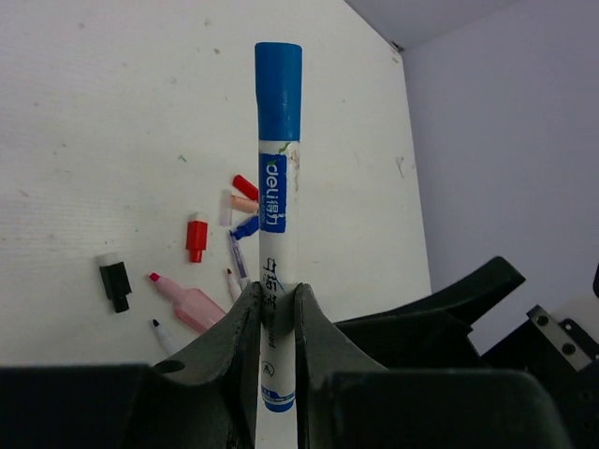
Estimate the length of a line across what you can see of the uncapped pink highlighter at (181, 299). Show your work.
Real size ~ 2.2 cm
Edge pixels: (173, 309), (192, 288)
Apparent size = sqrt((192 - 173)**2 + (309 - 288)**2) = 28 px
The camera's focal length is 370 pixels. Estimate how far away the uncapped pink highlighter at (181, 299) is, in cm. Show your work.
Depth = focal length * real size / apparent size = 370 * 2.2 / 28 = 29.1 cm
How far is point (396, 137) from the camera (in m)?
0.71
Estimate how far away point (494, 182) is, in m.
0.74
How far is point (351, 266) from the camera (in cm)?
51.0
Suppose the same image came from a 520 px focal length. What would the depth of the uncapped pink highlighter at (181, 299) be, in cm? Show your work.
Depth = focal length * real size / apparent size = 520 * 2.2 / 28 = 40.9 cm
